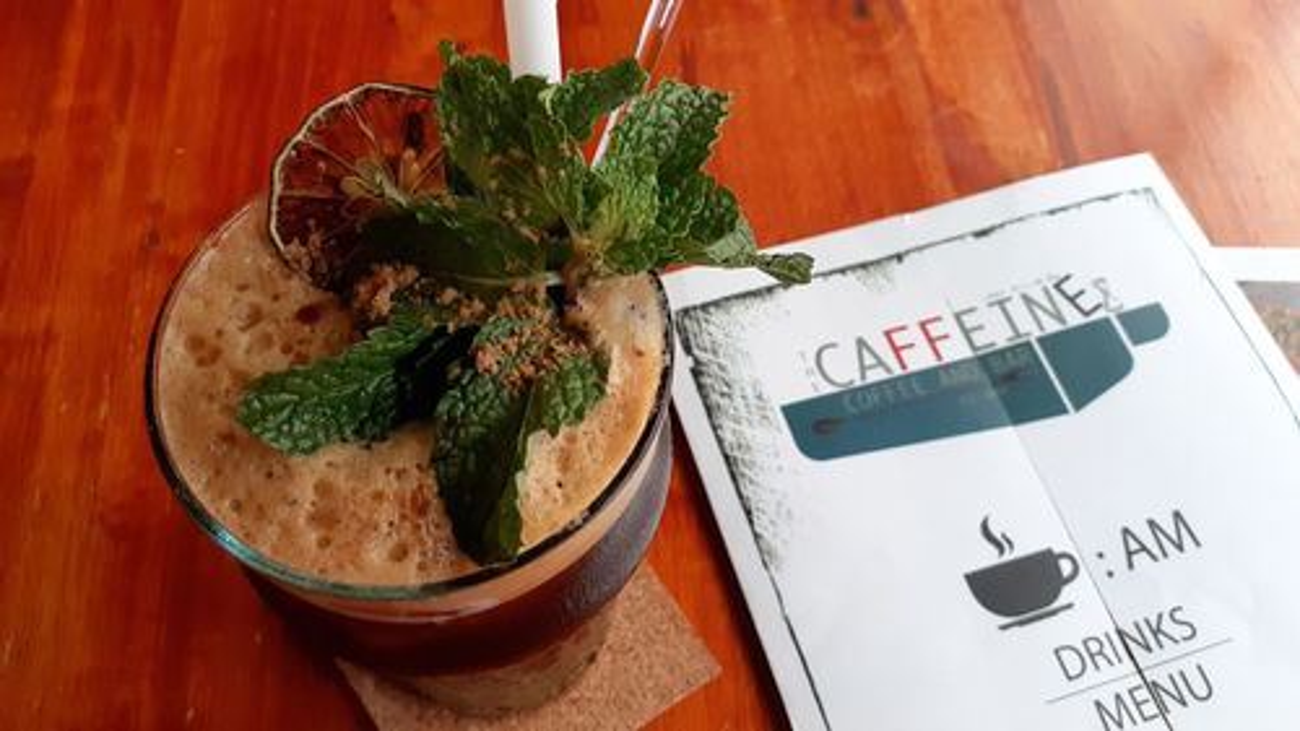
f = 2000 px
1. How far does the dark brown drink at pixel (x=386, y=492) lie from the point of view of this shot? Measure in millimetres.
The dark brown drink at pixel (x=386, y=492) sits about 315 millimetres away.
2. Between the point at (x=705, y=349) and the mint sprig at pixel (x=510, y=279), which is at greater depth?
The more distant is the point at (x=705, y=349).
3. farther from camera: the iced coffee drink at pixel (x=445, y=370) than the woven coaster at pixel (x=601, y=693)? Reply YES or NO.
NO
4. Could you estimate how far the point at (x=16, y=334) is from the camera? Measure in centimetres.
Looks like 41.5 centimetres.
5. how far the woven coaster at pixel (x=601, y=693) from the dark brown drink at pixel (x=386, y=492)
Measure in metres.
Best guess: 0.089 metres.
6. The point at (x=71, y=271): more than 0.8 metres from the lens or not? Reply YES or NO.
NO
